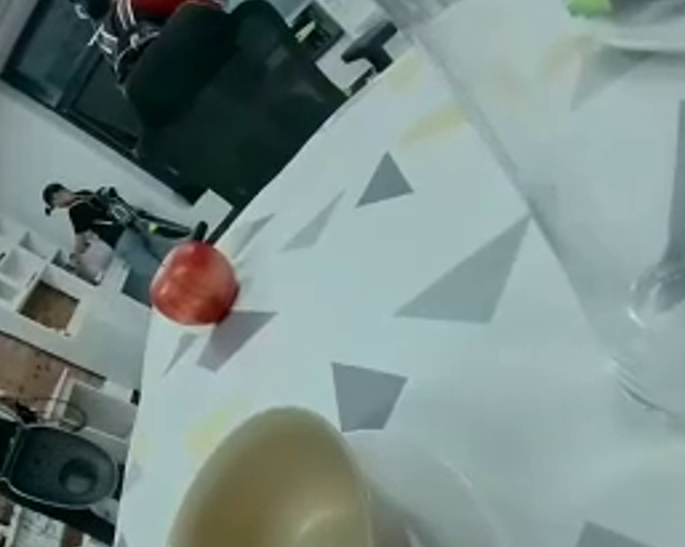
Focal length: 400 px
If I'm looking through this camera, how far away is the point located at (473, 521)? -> That's 107 millimetres.
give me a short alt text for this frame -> A red apple near the edge of a white table with a grey geometric pattern, with a person in the background.
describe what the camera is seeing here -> A tilted view over a white tabletop with grey triangles and other angular shapes, with a red apple near the edge, a tan bowl-like object at the bottom and something transparent on the right. Behind the table there's a dark chair-like shape, white shelving and a person in a cap and dark top.
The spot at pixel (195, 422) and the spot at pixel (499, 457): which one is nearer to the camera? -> It's the spot at pixel (499, 457).
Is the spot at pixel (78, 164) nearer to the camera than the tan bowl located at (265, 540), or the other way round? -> The tan bowl located at (265, 540), I think.
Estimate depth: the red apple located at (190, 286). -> That's 357 millimetres.
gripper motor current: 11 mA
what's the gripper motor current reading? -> 11 mA
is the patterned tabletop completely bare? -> No, there are things on it.
